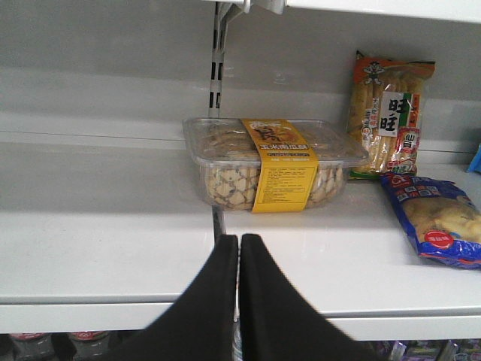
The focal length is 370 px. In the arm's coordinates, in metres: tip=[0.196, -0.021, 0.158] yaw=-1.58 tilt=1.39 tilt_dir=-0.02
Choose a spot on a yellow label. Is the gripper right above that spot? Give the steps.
Yellow label: at (289, 161)
Where the gripper would land: below the image
Offset right in the image ≈ 0.077 m
Offset up in the image ≈ 0.315 m
Image right, in the arm's axes = (cos(yaw), sin(yaw)) = (cos(-1.58), sin(-1.58)) = (-0.009, -1.000)
Image up, in the arm's axes = (-sin(yaw), cos(yaw)) = (1.000, -0.009)
Move = offset right × image right + offset up × image up = 0.077 × (-0.009, -1.000) + 0.315 × (1.000, -0.009) = (0.314, -0.080) m
Goal = tip + move = (0.196, -0.021) + (0.314, -0.080) = (0.510, -0.101) m
Distance to move = √(0.314² + (-0.080)²) = 0.324 m
Lined up (within 0.02 m)? 0.324 ≥ 0.02, so no
